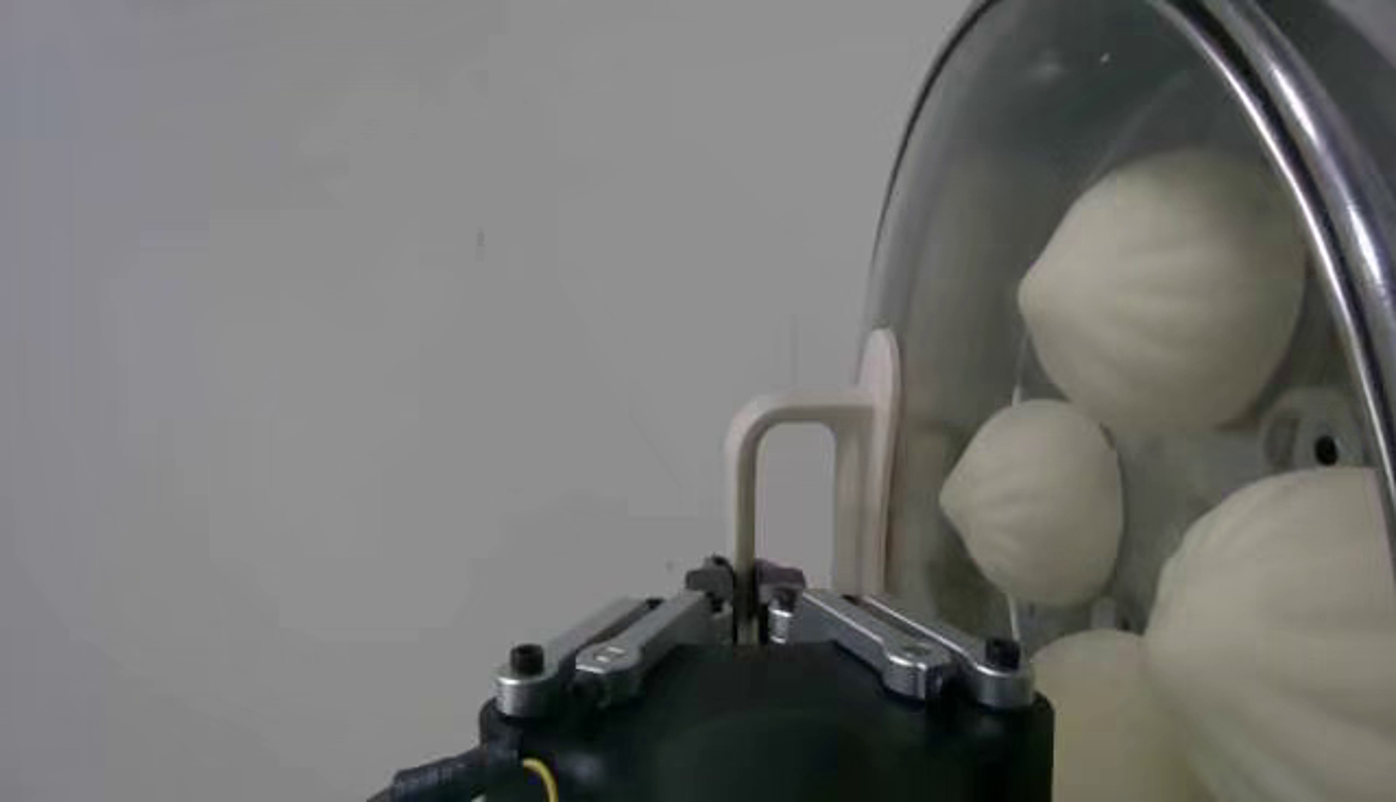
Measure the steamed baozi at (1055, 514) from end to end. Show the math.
Actual size ≈ 6.6 cm
Edge pixels: (975, 435), (1111, 570)
Size in pixels = sqrt((1111 - 975)^2 + (570 - 435)^2) = 192 px
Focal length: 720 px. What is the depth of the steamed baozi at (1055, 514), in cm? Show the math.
Distance = focal length * actual size / size in pixels = 720 * 6.6 / 192 = 24.8 cm
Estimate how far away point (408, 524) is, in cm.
50.7
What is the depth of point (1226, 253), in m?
0.167
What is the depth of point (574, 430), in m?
0.504
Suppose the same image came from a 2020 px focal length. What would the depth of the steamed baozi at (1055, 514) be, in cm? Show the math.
Distance = focal length * actual size / size in pixels = 2020 * 6.6 / 192 = 69.4 cm
